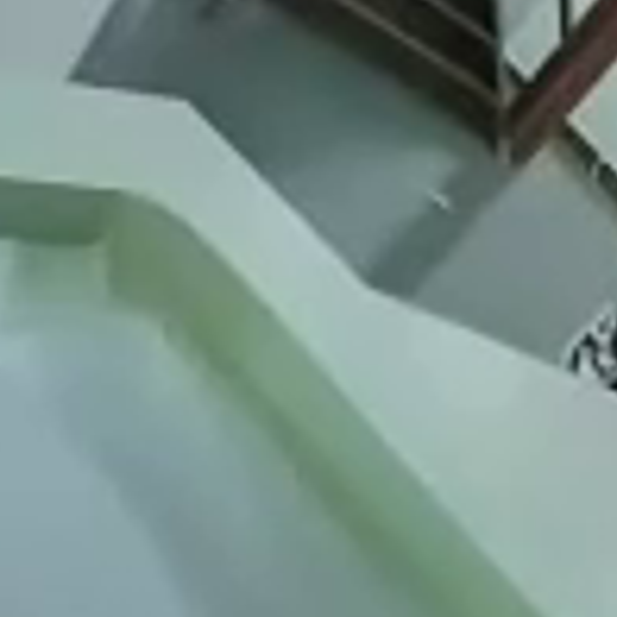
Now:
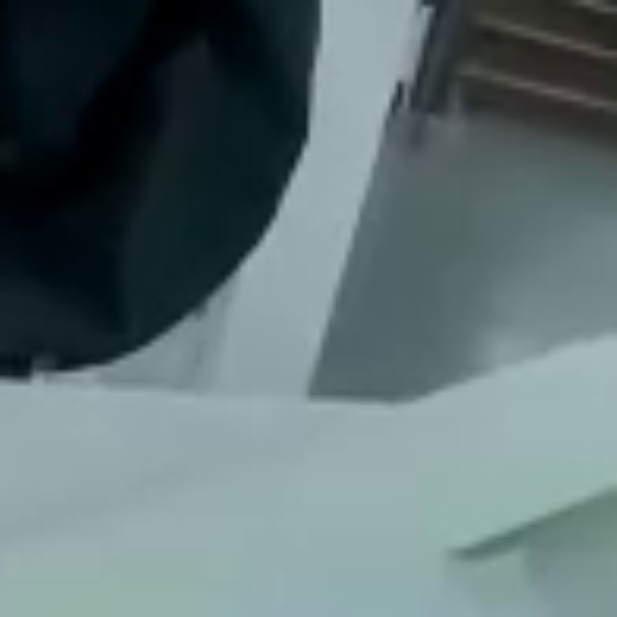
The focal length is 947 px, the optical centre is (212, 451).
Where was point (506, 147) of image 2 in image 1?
[295, 47]
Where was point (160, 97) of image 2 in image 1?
out of view
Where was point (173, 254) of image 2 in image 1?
out of view
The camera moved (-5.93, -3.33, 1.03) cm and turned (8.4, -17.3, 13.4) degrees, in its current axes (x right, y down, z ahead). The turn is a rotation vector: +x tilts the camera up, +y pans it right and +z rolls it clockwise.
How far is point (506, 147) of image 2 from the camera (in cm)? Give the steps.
Same point in image 1: (295, 47)
Lens distortion: too large to triangulate
Estimated depth: about 274.1 cm
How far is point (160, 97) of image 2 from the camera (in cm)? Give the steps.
Same point in image 1: out of view, so can't triangulate
Estimated depth: about 28.2 cm
